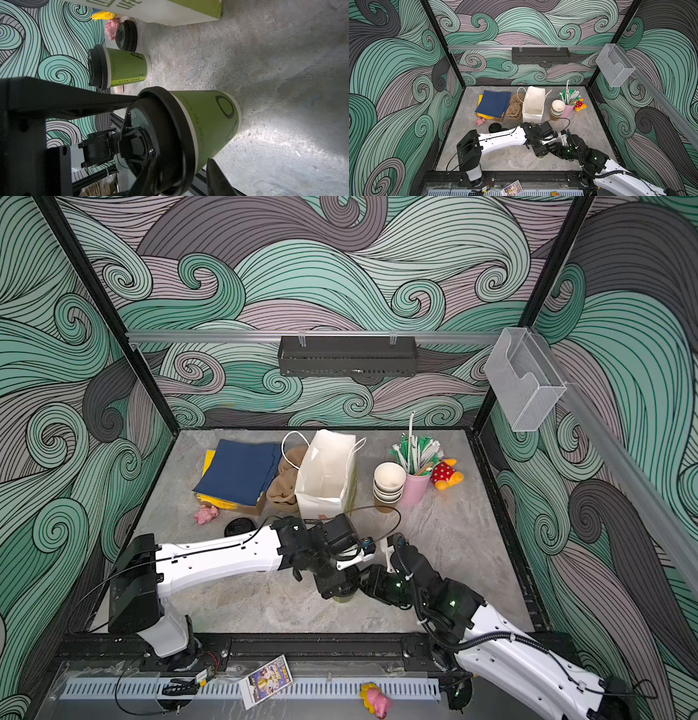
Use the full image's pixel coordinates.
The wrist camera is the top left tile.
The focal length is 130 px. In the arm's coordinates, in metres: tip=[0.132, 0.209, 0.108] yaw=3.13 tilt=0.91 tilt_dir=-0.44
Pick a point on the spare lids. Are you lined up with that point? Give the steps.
Spare lids: at (126, 35)
Where the gripper would land if lowered straight down: (179, 166)
Error right in the picture ≈ -0.316 m
Error up in the picture ≈ 0.153 m
Picture right, in the arm's axes = (cos(yaw), sin(yaw)) = (cos(3.13), sin(3.13)) = (-1.000, 0.012)
Picture up, in the arm's axes = (-sin(yaw), cos(yaw)) = (-0.012, -1.000)
Move = error right * picture right + error up * picture up = -0.316 * (-1.000, 0.012) + 0.153 * (-0.012, -1.000) = (0.314, -0.157) m
Target = tip + move = (0.132, 0.209) + (0.314, -0.157) = (0.446, 0.052) m
Length of the move = sqrt(0.314^2 + (-0.157)^2) = 0.351 m
Lined up (within 0.02 m)? 0.351 >= 0.02, so no
